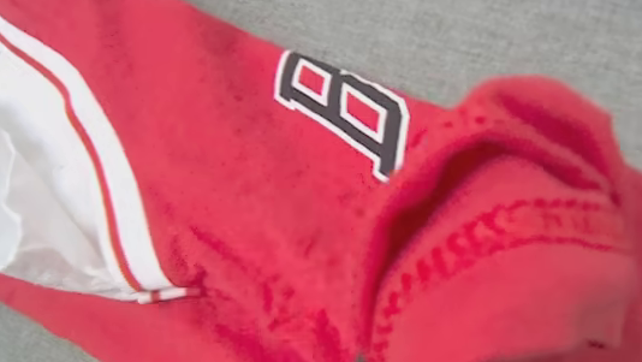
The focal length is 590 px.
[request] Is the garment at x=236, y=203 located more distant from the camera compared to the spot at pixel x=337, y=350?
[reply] yes
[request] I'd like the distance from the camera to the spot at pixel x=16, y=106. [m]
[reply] around 0.274 m
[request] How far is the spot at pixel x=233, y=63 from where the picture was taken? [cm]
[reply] around 24.2 cm
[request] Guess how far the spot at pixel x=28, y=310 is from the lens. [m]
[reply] around 0.267 m
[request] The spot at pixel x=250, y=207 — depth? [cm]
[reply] around 21.4 cm
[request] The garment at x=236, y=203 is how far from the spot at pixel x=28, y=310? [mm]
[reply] around 118 mm
